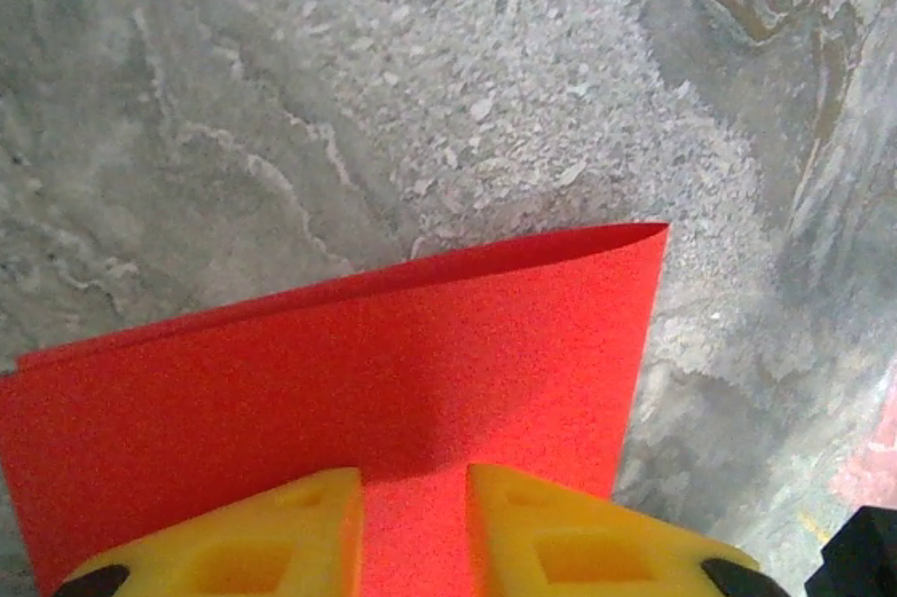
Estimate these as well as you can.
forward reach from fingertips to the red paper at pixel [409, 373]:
0.6 centimetres
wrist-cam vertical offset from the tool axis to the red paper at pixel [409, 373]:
1.9 centimetres up
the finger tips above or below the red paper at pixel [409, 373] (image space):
below
